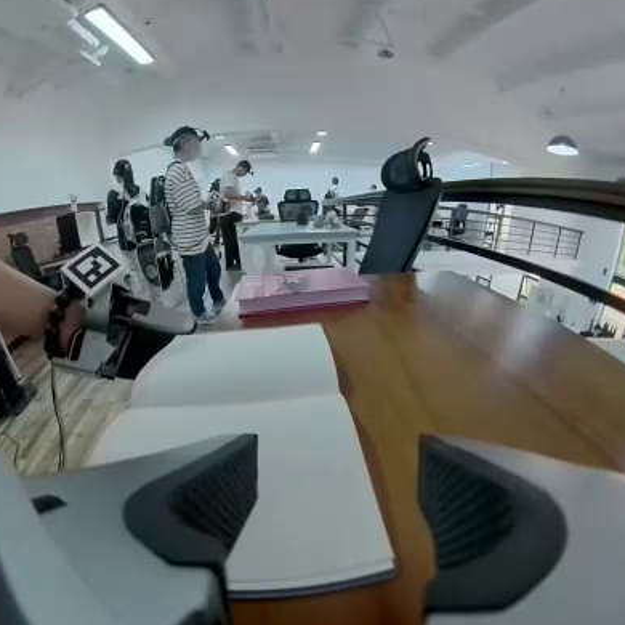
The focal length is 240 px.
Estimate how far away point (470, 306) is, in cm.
43.1
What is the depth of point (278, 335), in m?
0.317
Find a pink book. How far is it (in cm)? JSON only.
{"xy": [316, 286], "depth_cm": 44.2}
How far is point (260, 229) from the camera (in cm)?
172.8
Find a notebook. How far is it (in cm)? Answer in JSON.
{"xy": [313, 534], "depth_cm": 11.1}
